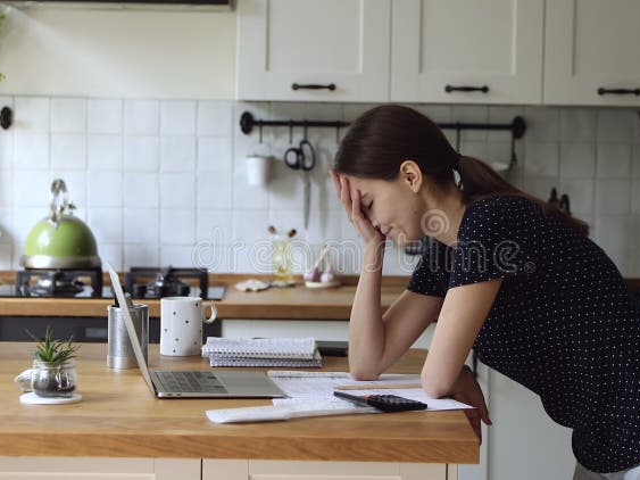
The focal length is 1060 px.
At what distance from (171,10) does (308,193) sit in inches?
32.9

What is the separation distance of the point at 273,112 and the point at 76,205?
806mm

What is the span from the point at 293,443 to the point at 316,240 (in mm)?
2368

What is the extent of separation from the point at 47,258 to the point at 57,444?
2080 mm

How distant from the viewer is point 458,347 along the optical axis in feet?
6.13

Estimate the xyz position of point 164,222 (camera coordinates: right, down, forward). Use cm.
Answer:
(-58, -7, 399)

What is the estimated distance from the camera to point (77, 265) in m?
3.67

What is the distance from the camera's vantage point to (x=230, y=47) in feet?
12.9

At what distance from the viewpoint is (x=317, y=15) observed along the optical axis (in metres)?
3.54

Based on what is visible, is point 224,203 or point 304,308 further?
point 224,203

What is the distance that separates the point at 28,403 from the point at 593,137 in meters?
2.68

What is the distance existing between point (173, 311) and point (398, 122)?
0.69 meters

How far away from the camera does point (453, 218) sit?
81.1 inches

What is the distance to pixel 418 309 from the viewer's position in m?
2.25

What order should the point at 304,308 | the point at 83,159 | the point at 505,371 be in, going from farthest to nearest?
the point at 83,159 > the point at 304,308 > the point at 505,371

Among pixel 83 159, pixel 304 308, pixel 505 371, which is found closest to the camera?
pixel 505 371

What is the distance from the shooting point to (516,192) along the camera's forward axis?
1.99m

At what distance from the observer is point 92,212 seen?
157 inches

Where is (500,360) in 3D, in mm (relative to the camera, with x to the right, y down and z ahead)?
(336, 223, 1967)

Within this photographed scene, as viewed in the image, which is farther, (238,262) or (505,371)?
(238,262)

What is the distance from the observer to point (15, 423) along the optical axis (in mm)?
1698

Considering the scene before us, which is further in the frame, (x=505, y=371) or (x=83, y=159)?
(x=83, y=159)

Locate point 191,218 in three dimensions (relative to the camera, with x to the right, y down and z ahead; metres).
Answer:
(-0.48, -0.08, 3.99)
